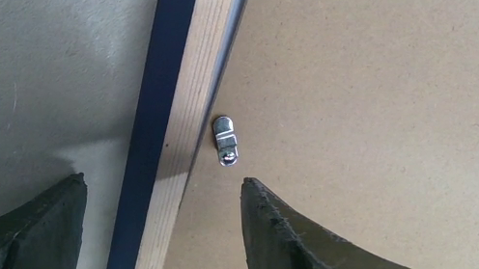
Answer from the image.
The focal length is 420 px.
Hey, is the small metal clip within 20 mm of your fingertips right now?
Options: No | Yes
No
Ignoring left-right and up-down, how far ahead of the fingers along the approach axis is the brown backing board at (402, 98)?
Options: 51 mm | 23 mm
51 mm
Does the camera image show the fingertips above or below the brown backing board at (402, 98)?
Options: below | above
below
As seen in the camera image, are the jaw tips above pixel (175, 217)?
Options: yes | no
yes
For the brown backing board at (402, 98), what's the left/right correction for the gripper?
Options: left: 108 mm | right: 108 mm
right: 108 mm
